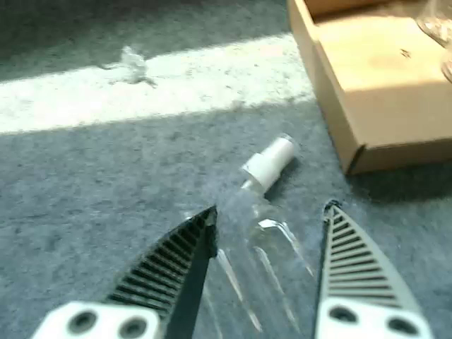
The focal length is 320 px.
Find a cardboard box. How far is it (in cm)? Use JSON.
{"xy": [383, 91], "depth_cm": 24.7}
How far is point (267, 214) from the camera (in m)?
0.221
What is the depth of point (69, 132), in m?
0.266
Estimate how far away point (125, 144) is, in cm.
25.5
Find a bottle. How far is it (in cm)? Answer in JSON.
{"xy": [259, 270], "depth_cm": 20.7}
